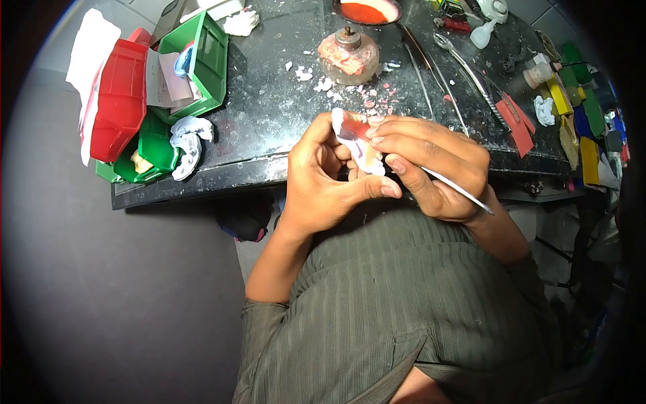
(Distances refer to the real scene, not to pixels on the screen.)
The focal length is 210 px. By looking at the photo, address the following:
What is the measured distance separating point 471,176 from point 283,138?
0.22 meters

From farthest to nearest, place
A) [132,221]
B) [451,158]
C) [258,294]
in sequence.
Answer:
[132,221]
[258,294]
[451,158]

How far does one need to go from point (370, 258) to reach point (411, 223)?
7.1 cm

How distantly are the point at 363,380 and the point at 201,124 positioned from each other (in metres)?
0.37

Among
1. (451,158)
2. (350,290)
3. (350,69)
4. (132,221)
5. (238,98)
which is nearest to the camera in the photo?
(451,158)

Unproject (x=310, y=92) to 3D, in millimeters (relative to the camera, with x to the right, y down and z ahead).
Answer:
(-12, -162, 245)

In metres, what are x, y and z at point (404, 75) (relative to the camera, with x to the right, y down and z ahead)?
(0.119, -0.193, 0.226)

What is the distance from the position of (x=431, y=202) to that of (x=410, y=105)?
5.99 inches

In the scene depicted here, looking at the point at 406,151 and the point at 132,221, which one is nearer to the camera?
the point at 406,151

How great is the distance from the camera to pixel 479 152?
0.407ft

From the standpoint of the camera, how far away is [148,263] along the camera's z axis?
497 millimetres

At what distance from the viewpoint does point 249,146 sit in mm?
263

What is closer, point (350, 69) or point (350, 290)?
point (350, 69)

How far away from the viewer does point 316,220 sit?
20.6 cm

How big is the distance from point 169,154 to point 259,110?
0.543 ft

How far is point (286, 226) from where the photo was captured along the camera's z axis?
9.22 inches

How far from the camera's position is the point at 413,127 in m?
0.14

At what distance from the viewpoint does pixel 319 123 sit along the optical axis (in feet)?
0.60

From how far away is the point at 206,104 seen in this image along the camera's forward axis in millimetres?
231

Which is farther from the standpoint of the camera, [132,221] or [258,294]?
[132,221]

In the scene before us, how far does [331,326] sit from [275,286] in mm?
138

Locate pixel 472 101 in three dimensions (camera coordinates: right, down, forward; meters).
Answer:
(0.233, -0.169, 0.215)

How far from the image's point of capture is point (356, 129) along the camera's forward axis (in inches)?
7.14
